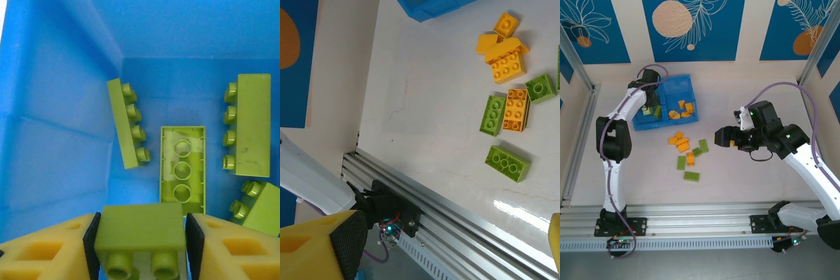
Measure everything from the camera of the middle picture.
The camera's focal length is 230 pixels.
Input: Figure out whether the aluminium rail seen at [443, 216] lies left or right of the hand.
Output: left
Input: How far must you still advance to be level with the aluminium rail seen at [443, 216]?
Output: 28.0 centimeters
